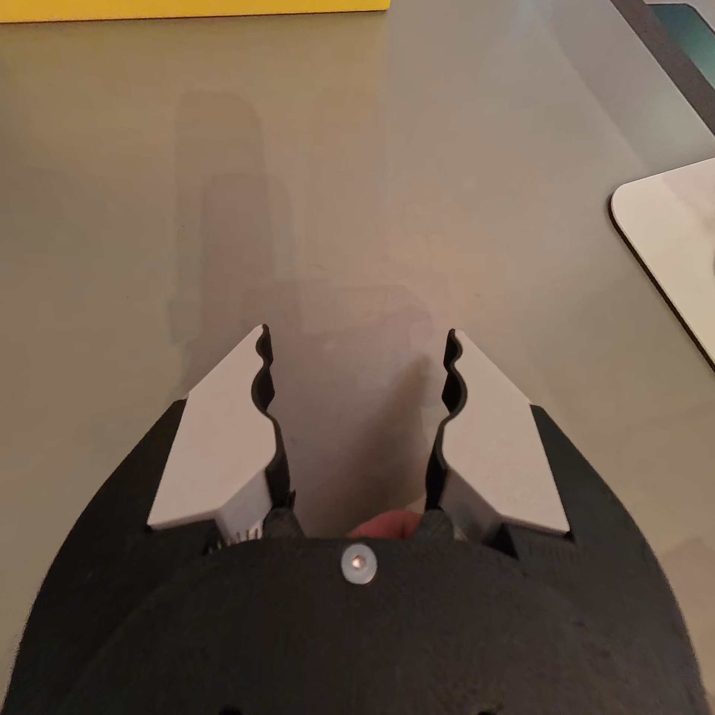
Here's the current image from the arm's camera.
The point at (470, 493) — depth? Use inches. 2.6 inches
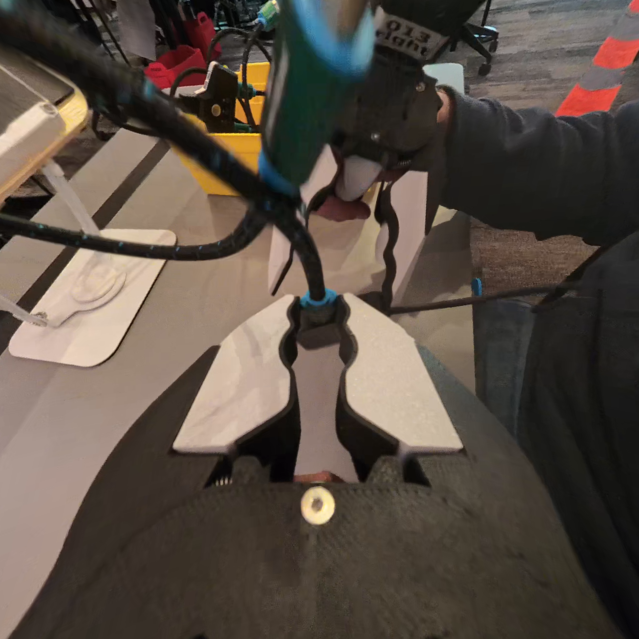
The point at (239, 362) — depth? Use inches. 3.4 inches
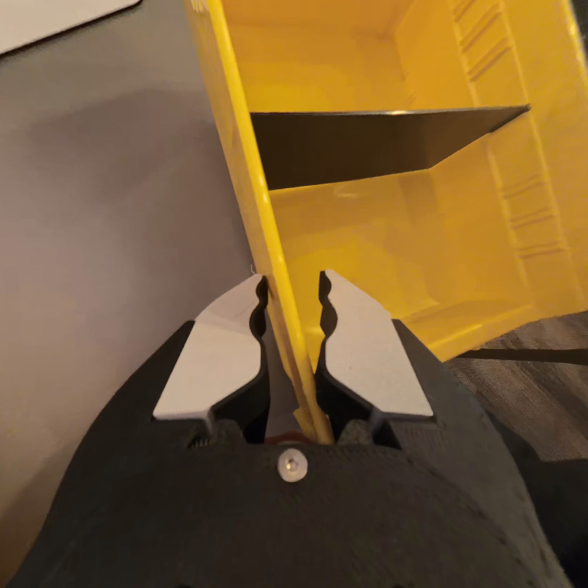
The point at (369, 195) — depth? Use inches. 8.1 inches
